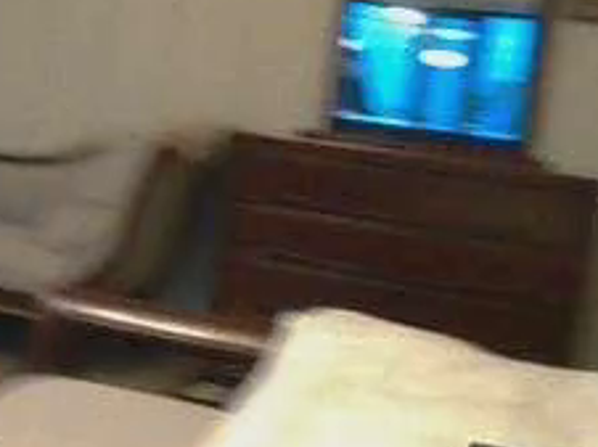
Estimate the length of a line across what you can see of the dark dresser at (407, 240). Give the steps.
Actual span ~ 108.7 cm
Opposite edges: (228, 214), (589, 268)
Span in pixels = sqrt((589 - 228)**2 + (268 - 214)**2) = 365 px
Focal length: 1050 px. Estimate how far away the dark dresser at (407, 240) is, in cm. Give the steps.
Distance = focal length * actual span / span in pixels = 1050 * 108.7 / 365 = 312.7 cm
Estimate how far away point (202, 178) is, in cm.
344.0
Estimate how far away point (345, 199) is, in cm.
320.8
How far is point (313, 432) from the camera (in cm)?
119.4
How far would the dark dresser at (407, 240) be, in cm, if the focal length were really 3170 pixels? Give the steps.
Distance = focal length * actual span / span in pixels = 3170 * 108.7 / 365 = 944.1 cm
